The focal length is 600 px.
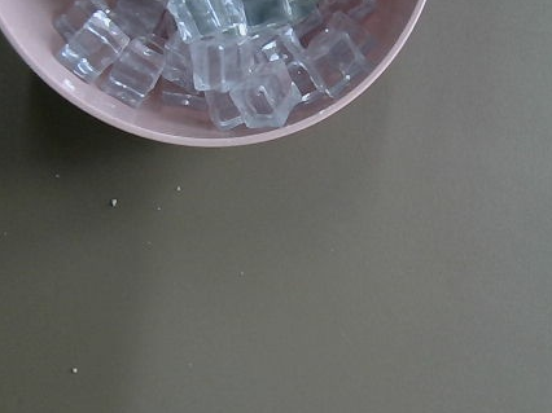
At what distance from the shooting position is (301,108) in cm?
27.1

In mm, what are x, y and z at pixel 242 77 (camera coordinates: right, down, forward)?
(-15, -59, 273)

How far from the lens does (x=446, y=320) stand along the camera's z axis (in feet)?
1.17

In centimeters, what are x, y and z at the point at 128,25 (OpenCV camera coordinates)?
(-7.0, -8.7, 29.0)

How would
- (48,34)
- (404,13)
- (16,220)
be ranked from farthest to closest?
1. (16,220)
2. (48,34)
3. (404,13)

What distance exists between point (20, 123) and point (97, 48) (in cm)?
9.5

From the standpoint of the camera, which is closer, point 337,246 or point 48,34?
point 48,34

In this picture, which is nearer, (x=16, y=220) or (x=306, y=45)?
(x=306, y=45)

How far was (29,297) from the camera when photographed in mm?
350

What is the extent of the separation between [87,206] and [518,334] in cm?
26.6

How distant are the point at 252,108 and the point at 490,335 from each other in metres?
0.20

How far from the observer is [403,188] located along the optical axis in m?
0.35

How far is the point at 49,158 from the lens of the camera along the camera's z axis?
1.139ft

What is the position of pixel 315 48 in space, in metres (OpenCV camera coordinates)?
(0.018, -0.074, 0.278)

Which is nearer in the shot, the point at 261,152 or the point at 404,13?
the point at 404,13

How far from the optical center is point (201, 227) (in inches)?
13.79

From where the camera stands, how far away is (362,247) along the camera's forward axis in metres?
0.35

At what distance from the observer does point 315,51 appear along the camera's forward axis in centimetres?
27.7

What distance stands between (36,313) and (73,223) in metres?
0.06

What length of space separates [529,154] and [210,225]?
0.20m

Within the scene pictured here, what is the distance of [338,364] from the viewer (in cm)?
35.5

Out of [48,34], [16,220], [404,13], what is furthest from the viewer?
[16,220]

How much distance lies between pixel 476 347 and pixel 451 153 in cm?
11.8
